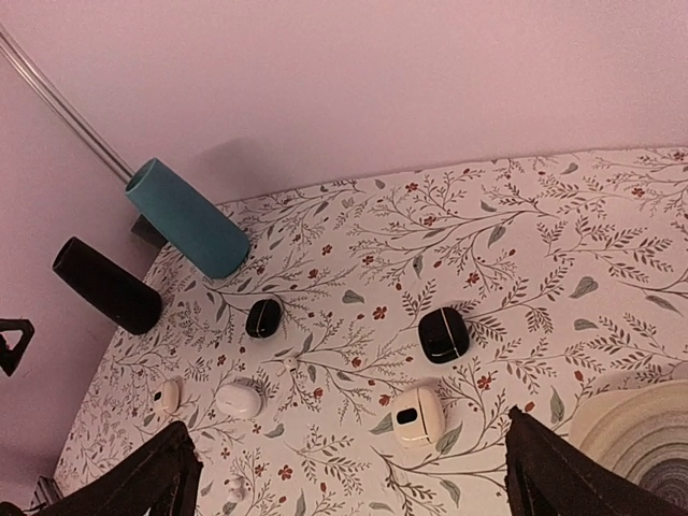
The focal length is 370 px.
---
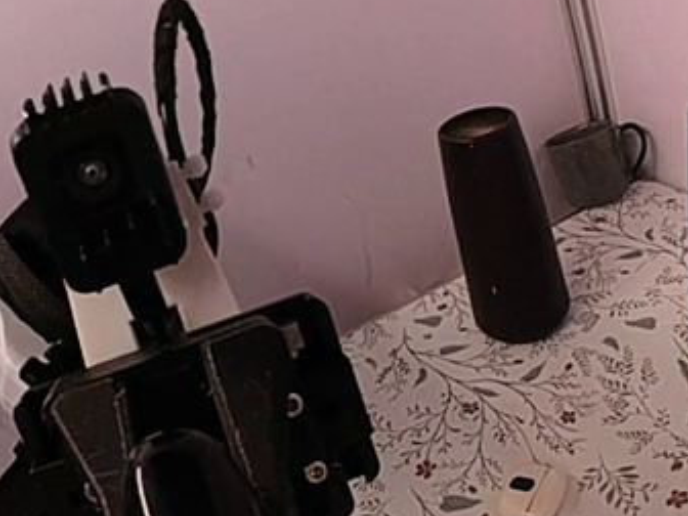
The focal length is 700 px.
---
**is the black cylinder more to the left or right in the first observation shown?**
left

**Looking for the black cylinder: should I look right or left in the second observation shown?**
right

